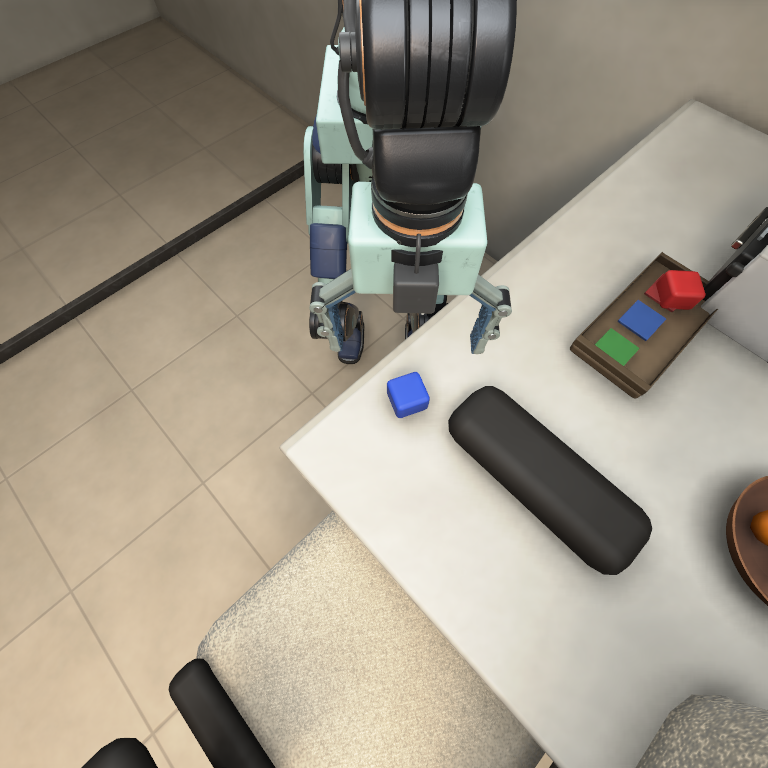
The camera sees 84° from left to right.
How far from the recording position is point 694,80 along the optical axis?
0.909 meters

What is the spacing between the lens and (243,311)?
1634 mm

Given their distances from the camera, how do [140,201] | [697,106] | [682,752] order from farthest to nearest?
[140,201] → [697,106] → [682,752]

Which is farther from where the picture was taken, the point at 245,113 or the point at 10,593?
the point at 245,113

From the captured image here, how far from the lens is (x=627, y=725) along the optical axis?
462mm

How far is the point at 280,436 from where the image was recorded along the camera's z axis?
141.9 cm

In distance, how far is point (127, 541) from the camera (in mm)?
1281

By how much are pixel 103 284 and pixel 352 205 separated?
1714 millimetres

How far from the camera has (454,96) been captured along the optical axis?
0.197 m

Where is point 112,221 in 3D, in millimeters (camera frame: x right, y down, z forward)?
(-1172, -702, 1836)

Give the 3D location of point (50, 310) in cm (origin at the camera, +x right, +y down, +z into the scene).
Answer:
(-128.6, -28.3, 164.0)

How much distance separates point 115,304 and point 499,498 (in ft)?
5.509

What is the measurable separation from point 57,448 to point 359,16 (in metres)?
1.663

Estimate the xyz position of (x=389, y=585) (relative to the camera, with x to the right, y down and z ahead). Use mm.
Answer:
(9, 333, 703)

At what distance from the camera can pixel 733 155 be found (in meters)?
0.848

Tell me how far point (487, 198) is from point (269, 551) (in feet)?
4.623

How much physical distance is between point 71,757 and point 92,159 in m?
2.282

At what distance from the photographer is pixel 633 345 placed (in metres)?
0.632

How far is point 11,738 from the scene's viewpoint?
108.2 centimetres

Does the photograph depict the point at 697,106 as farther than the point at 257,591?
Yes

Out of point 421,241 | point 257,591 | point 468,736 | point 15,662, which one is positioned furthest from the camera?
point 15,662

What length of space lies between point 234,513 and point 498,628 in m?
1.015

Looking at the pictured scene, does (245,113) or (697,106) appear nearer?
(697,106)
